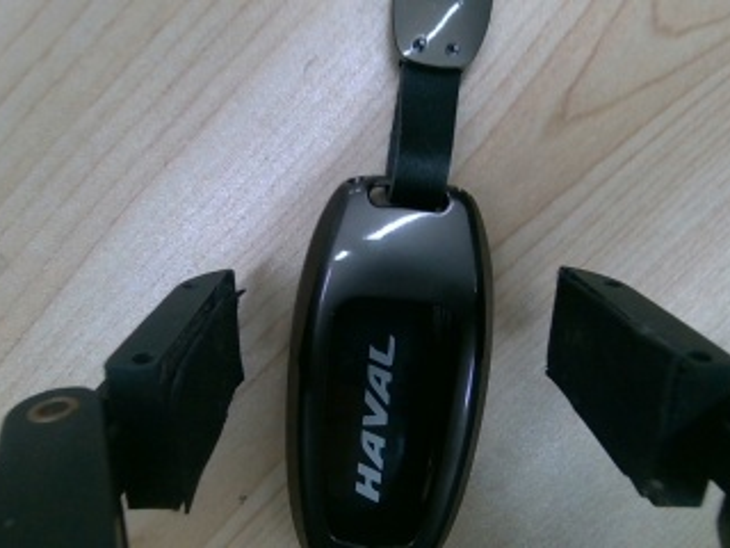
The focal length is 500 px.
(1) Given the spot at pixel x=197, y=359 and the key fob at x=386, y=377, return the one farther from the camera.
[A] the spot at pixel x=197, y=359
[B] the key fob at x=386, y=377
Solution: [B] the key fob at x=386, y=377
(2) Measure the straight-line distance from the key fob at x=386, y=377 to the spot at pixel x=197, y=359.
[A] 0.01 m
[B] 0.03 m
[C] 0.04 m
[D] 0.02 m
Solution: [C] 0.04 m
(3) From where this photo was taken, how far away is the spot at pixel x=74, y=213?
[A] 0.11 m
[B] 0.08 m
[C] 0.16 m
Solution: [A] 0.11 m
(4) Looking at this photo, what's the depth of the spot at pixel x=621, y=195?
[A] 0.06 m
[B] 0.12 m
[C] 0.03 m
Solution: [B] 0.12 m
